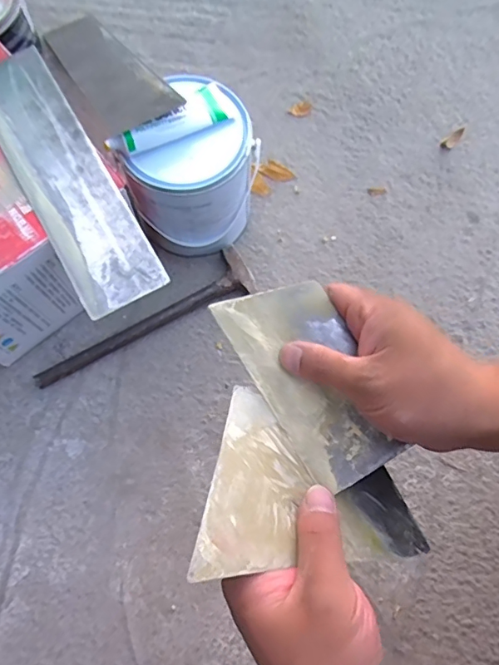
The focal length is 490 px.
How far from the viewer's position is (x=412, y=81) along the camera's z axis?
0.781 meters

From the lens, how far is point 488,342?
0.664 meters

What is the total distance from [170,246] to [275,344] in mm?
400

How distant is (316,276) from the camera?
700 mm

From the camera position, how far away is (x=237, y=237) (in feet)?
2.291

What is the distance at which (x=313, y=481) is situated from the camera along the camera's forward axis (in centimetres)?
30.0

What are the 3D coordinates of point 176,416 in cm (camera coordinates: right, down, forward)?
(-9.4, 11.0, 62.5)

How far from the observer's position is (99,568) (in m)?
0.567

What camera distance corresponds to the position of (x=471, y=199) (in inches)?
28.67

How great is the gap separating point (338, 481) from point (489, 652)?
43.2 cm

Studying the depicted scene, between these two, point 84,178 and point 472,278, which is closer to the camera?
point 84,178

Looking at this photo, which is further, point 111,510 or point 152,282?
point 111,510

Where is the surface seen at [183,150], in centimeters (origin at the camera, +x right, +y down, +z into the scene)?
(-7.5, -20.7, 55.6)

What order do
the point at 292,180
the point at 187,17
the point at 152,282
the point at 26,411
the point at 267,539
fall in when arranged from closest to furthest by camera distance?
the point at 267,539
the point at 152,282
the point at 26,411
the point at 292,180
the point at 187,17

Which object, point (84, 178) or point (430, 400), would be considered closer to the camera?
point (430, 400)

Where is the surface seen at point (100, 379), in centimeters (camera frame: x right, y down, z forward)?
(-19.9, 6.3, 64.3)

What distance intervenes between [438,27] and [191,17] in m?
0.410

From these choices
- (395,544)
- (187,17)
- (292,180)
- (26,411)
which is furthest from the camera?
(187,17)

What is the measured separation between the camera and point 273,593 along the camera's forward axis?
248 mm

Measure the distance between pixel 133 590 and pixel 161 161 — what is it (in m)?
0.497

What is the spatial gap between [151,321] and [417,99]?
0.539 m

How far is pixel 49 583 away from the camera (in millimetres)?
569

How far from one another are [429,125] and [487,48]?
182 mm
